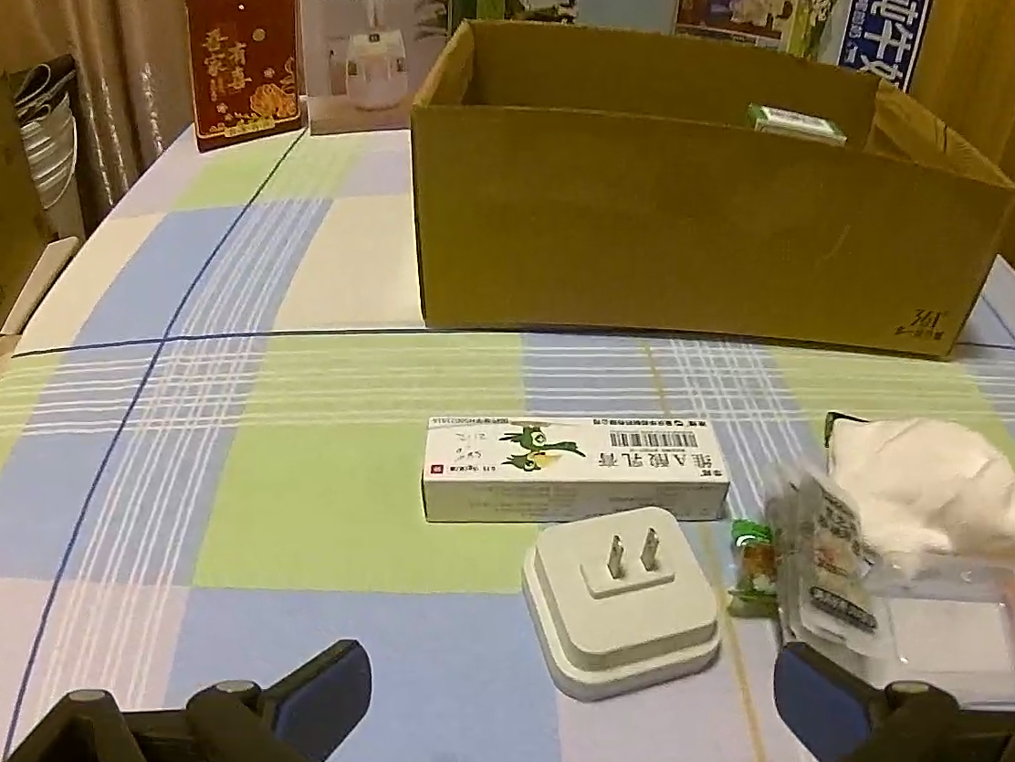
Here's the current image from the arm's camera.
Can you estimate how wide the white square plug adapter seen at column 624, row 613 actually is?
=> Around 6.3 cm
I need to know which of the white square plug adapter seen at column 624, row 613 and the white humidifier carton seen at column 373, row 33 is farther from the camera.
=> The white humidifier carton
